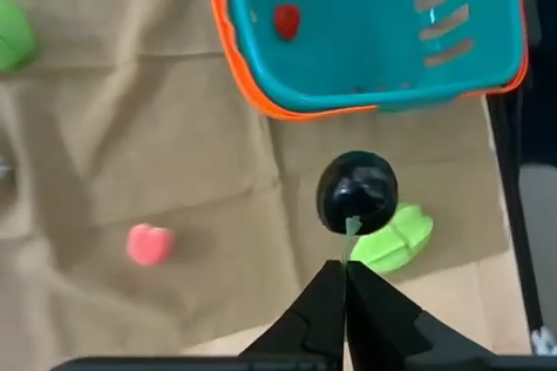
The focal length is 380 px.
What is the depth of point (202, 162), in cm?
31.0
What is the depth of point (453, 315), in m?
0.384
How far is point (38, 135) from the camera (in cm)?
27.1
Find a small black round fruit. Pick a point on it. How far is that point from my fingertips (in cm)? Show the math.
Where the fingertips would meet: pixel (350, 281), depth ≈ 11.0 cm
Small black round fruit: pixel (357, 191), depth ≈ 10.3 cm
Ahead = object depth − fingertip depth = 10.3 − 11.0 = -0.7 cm
Right of the fingertips ≈ 0.1 cm
Down from the fingertips ≈ -2.5 cm
Total distance = √(ahead² + right² + down²) = √((-0.7)² + 0.1² + (-2.5)²) = 2.6 cm
